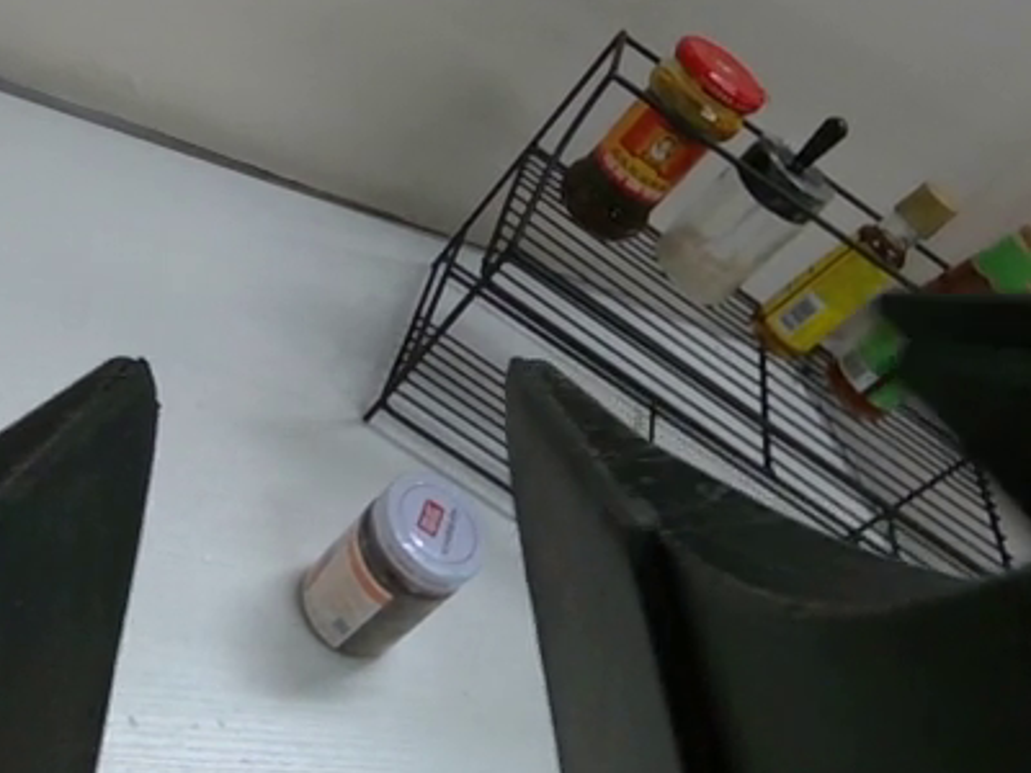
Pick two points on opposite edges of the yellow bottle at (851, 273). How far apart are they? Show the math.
Physical span ≈ 14.8 cm
Endpoints: (766, 343), (944, 199)
Apparent span = √((944 - 766)² + (343 - 199)²) = 229 px
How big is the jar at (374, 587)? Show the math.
Physical span ≈ 10.7 cm
Endpoints: (322, 639), (463, 499)
Apparent span = √((463 - 322)² + (639 - 499)²) = 199 px
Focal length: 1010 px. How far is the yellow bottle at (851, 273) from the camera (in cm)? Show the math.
Depth = focal length · physical span / apparent span = 1010 · 14.8 / 229 = 65.3 cm
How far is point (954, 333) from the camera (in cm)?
35.1
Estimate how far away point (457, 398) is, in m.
0.715
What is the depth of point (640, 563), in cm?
7.8
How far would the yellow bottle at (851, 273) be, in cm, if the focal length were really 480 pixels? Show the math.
Depth = focal length · physical span / apparent span = 480 · 14.8 / 229 = 31.0 cm
